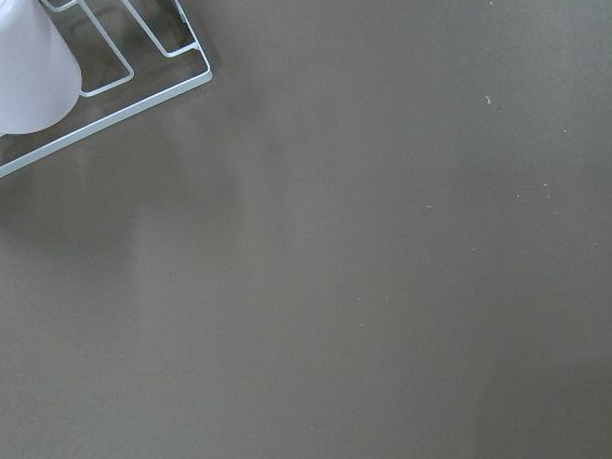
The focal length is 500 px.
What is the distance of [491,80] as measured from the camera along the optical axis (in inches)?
16.78

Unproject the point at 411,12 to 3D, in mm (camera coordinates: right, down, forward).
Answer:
(90, -185, 432)

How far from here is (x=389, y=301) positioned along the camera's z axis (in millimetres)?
399

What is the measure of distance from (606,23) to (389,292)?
0.301m

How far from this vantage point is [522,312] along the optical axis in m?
0.401

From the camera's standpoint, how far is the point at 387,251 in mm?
404

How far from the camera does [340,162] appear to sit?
41.2 cm

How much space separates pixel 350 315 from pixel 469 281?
10.0 centimetres

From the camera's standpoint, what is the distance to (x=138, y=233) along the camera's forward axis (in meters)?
0.399

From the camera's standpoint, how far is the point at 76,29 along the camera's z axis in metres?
0.418

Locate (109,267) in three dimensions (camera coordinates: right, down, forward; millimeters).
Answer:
(-154, 30, 395)

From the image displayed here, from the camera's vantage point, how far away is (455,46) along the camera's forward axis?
0.429 metres

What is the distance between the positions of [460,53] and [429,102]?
0.167ft

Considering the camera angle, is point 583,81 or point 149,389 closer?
point 149,389

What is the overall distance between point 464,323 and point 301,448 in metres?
0.160

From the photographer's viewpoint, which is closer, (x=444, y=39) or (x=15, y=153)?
(x=15, y=153)

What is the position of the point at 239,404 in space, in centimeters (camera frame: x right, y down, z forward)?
(-5.1, 13.5, 38.4)

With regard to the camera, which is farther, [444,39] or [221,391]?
[444,39]

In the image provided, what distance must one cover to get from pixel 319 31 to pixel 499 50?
0.502 feet

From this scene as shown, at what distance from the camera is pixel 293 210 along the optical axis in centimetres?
40.6

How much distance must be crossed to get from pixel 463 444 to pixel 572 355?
112 millimetres
